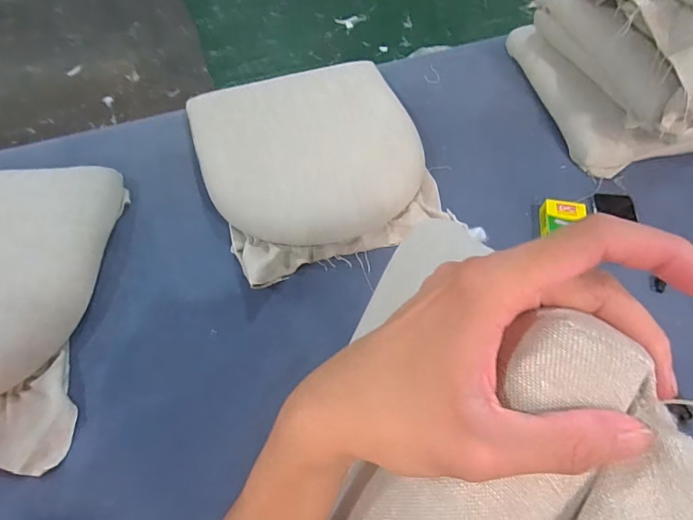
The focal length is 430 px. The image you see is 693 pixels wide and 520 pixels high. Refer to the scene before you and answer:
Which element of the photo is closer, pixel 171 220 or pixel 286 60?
pixel 171 220

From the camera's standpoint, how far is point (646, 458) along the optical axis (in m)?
0.158

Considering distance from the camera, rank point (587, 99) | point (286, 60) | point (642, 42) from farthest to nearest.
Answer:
1. point (286, 60)
2. point (587, 99)
3. point (642, 42)

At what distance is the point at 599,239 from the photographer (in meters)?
0.146

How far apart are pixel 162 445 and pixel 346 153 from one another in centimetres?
58.6

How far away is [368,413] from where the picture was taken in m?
0.167

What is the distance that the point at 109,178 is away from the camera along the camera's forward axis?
816 mm

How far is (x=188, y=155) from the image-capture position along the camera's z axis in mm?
919

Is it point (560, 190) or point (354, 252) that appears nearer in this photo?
point (354, 252)

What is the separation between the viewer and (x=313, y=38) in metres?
2.491

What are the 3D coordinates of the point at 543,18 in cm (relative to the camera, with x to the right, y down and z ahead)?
(46.5, -56.9, 101.1)

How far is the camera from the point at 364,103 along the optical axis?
93.2 centimetres

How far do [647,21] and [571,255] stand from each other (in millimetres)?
866

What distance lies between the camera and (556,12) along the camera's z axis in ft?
3.201

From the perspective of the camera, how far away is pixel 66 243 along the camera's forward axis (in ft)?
2.436

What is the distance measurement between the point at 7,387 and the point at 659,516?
819mm

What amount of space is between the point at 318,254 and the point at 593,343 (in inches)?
26.17

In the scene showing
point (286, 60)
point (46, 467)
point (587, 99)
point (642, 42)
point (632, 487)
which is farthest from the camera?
point (286, 60)

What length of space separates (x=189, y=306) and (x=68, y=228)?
24.9cm

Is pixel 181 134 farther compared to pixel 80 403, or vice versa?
pixel 181 134

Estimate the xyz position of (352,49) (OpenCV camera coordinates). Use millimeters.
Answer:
(35, -1200, 2450)

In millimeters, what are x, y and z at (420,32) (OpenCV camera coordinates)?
(434, -1341, 2535)

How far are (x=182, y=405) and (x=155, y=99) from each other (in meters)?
1.895
